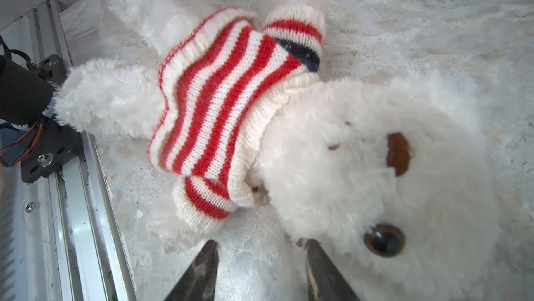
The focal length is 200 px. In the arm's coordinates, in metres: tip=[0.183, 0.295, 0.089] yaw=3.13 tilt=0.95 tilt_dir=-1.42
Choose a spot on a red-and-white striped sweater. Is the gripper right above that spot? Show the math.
Red-and-white striped sweater: pixel (229, 75)
Spot straight below the gripper: (275, 248)
Offset right in the picture ≈ -0.013 m
Offset up in the picture ≈ 0.091 m
Picture right, in the arm's axes = (cos(yaw), sin(yaw)) = (cos(3.13), sin(3.13)) = (-1.000, 0.012)
Picture up, in the arm's axes = (-sin(yaw), cos(yaw)) = (-0.012, -1.000)
Move = offset right × picture right + offset up × picture up = -0.013 × (-1.000, 0.012) + 0.091 × (-0.012, -1.000) = (0.012, -0.091) m
Goal = tip + move = (0.183, 0.295) + (0.012, -0.091) = (0.195, 0.204) m
Length of the move = √(0.012² + (-0.091)²) = 0.092 m
Lined up (within 0.02 m)? 0.092 ≥ 0.02, so no
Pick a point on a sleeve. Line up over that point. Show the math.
Sleeve: pixel (294, 24)
Spot straight below the gripper: (275, 248)
Offset right in the picture ≈ 0.030 m
Offset up in the picture ≈ 0.125 m
Picture right, in the arm's axes = (cos(yaw), sin(yaw)) = (cos(3.13), sin(3.13)) = (-1.000, 0.012)
Picture up, in the arm's axes = (-sin(yaw), cos(yaw)) = (-0.012, -1.000)
Move = offset right × picture right + offset up × picture up = 0.030 × (-1.000, 0.012) + 0.125 × (-0.012, -1.000) = (-0.032, -0.125) m
Goal = tip + move = (0.183, 0.295) + (-0.032, -0.125) = (0.151, 0.170) m
Length of the move = √((-0.032)² + (-0.125)²) = 0.129 m
Lined up before moving (within 0.02 m)? 0.129 ≥ 0.02, so no
